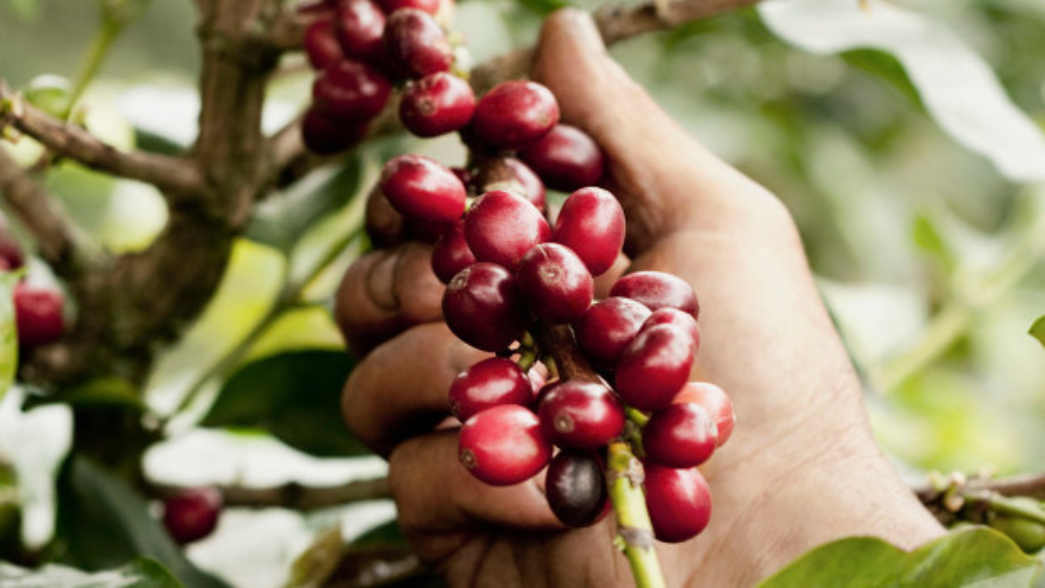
Taking depth into account, the cluster of coffee cherries at 557,300 and the coffee cherry at 503,445 are 23 mm apart.
Between the coffee cherry at 503,445 and the dark purple coffee cherry at 514,115, the object deeper in the scene is the dark purple coffee cherry.
The true width of the coffee cherry at 503,445 is 13 mm.
